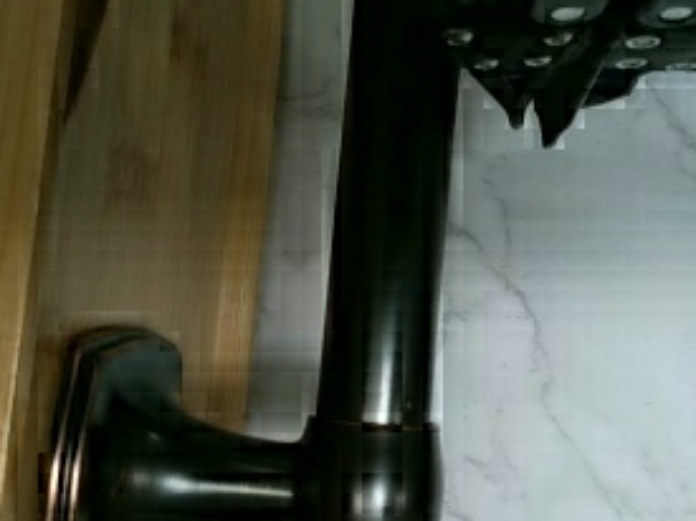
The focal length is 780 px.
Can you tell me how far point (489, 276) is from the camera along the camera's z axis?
0.728 feet

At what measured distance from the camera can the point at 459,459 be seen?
0.718ft

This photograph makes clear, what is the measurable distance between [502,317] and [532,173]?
0.139 ft

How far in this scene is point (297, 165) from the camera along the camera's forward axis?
9.09 inches

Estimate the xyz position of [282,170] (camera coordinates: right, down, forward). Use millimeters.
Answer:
(-19, -27, 231)

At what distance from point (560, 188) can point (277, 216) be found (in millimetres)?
83

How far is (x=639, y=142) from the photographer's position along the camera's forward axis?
22.0cm

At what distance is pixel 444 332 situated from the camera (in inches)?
8.74

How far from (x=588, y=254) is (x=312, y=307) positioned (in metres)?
0.080

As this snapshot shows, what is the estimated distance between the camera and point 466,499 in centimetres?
21.8

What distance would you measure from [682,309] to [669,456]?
1.60 inches

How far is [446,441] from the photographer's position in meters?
0.220

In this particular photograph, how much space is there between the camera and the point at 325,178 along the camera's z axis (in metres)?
0.229

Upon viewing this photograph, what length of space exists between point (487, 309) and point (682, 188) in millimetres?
65

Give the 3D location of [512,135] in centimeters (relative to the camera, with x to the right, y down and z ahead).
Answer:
(4.8, -3.6, 22.4)

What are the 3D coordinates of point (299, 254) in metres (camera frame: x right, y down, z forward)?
(-0.014, -0.002, 0.229)

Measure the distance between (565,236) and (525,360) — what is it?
0.037 metres

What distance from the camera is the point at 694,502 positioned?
21.0 centimetres
